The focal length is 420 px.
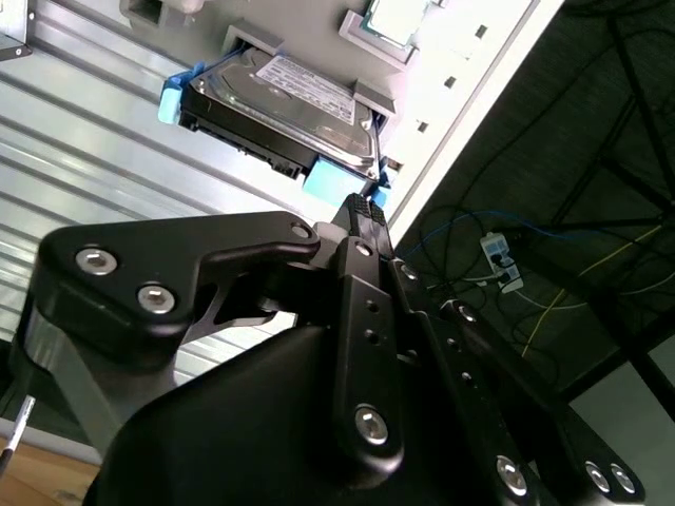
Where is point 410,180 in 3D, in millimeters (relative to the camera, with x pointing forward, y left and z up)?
(374, -67, 63)

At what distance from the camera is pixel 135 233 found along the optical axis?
8.2 cm

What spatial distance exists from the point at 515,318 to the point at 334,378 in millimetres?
1583

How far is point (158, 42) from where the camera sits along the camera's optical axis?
0.320 metres

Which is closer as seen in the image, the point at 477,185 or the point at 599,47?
the point at 599,47

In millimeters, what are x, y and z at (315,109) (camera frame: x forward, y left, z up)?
(232, 11, 79)

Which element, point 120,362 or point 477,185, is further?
point 477,185

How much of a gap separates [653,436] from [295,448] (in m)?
1.752

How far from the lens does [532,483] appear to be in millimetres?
68

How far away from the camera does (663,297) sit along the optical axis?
1417 millimetres

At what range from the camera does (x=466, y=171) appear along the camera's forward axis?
1235 mm

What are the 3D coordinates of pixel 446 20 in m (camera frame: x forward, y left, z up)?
(0.296, -0.079, 0.165)

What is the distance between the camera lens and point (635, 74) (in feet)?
3.440

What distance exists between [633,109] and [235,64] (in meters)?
1.254

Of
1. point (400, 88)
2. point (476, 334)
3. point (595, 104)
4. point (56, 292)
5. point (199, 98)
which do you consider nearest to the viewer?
point (56, 292)

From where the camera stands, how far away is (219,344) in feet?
1.644

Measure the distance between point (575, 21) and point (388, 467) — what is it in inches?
49.76

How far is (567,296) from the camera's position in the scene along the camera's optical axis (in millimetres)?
1433

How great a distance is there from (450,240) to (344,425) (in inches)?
53.38

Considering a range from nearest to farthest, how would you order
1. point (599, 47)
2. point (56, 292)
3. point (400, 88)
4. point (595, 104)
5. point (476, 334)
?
point (56, 292) < point (476, 334) < point (400, 88) < point (599, 47) < point (595, 104)

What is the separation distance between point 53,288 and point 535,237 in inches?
56.11

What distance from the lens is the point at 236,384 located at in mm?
69

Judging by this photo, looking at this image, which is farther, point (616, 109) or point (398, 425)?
point (616, 109)
